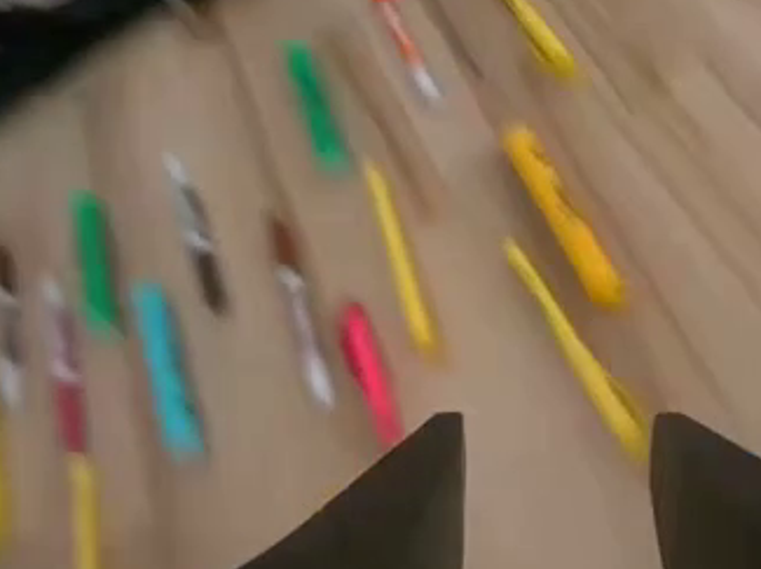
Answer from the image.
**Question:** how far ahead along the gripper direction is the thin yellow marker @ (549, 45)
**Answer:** about 40 cm

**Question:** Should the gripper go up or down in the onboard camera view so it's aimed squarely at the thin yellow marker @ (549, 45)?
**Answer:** up

